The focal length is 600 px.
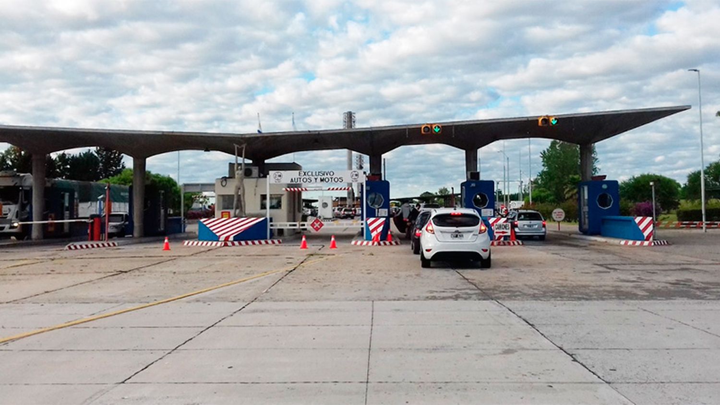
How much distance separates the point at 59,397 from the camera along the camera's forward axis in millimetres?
5789

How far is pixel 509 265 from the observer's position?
57.2 feet

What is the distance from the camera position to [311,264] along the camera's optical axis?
1839cm

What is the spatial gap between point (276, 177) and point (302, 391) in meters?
24.4

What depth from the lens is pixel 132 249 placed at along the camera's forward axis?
26.5m

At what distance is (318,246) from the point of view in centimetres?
2650

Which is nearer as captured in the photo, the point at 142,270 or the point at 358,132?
the point at 142,270

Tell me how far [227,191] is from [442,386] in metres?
28.2

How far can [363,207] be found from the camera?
3039 centimetres

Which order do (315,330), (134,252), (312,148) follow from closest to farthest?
(315,330), (134,252), (312,148)

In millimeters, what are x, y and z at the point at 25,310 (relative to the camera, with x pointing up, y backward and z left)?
(-1919, -10719, 5937)

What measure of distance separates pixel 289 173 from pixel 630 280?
18.9 metres

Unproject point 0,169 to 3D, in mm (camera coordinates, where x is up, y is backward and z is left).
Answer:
(3347, -61531, 36622)

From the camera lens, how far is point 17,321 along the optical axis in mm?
9664

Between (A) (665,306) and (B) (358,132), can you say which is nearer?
(A) (665,306)

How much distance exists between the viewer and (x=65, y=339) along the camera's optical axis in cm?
825

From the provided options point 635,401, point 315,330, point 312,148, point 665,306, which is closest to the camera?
point 635,401

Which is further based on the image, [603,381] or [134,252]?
[134,252]

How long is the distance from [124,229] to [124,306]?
27.9 meters

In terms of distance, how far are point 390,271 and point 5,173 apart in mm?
26858

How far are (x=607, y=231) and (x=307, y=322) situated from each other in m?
23.9

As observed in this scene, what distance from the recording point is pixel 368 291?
40.9 ft

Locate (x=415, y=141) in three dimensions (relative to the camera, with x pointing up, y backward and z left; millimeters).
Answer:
(3566, -35500, -3284)
